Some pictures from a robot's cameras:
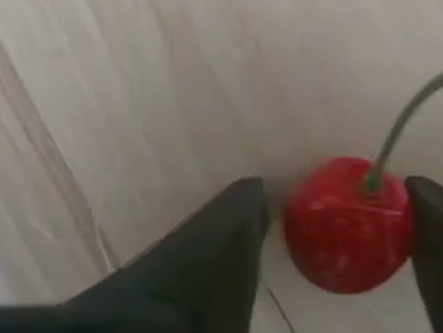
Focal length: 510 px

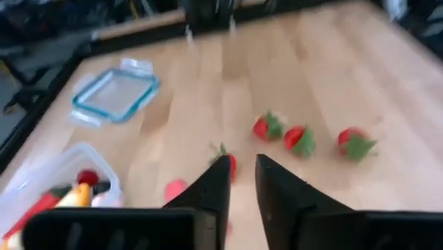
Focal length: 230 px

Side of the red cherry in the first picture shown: right.
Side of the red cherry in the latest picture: left.
